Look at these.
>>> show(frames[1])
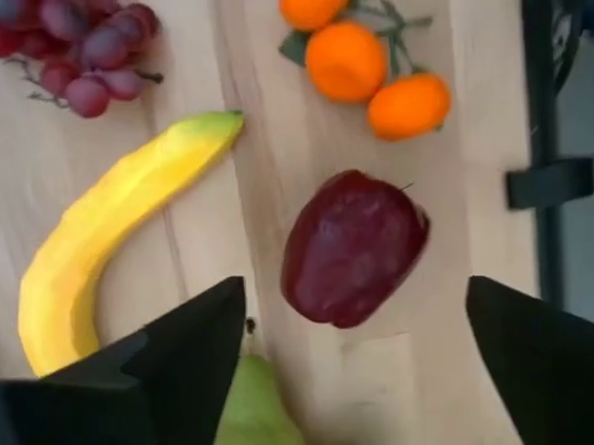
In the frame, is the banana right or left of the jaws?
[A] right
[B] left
B
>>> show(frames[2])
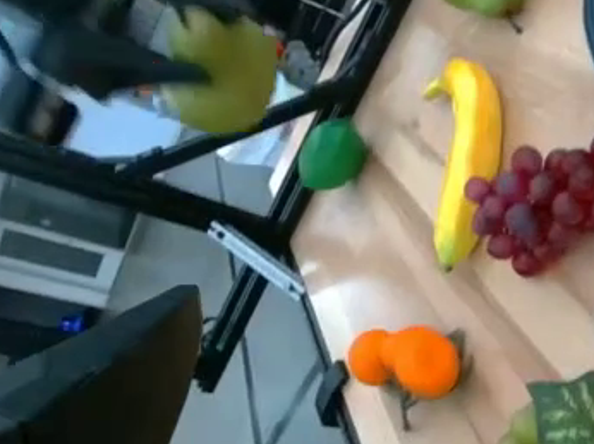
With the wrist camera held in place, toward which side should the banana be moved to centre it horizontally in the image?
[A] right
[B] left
B
